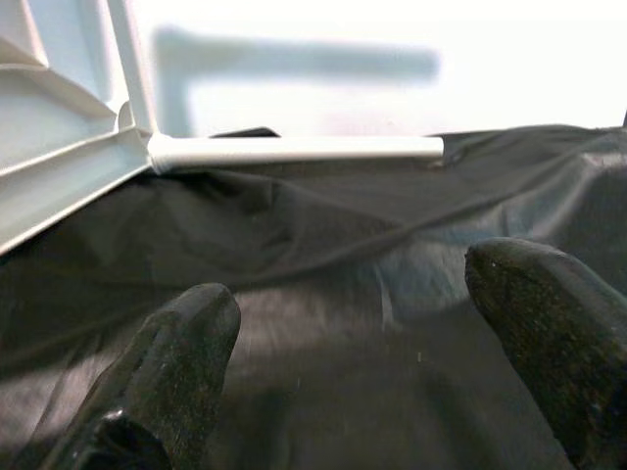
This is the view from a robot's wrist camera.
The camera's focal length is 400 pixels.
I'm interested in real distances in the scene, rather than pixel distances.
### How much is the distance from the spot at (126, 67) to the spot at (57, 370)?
Around 0.349 m.

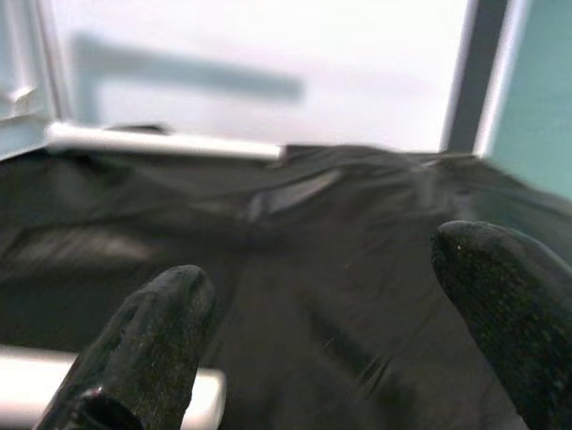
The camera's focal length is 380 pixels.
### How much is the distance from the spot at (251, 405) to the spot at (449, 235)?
Around 0.143 m.

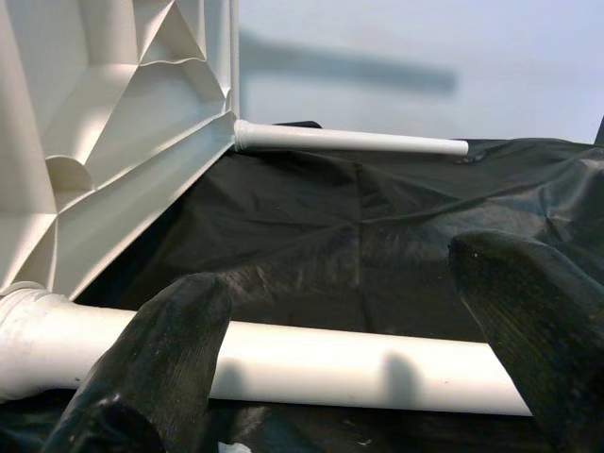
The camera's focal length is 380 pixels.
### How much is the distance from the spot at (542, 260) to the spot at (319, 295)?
Around 0.180 m.

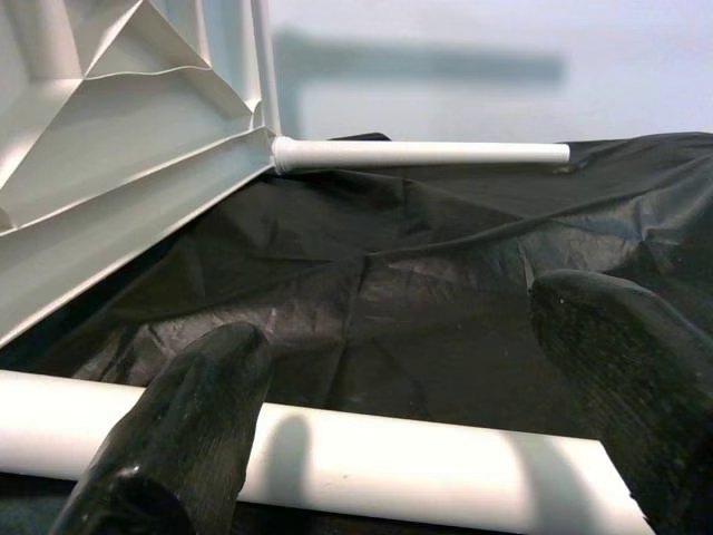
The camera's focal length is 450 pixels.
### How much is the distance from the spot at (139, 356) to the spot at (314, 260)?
Around 0.138 m.

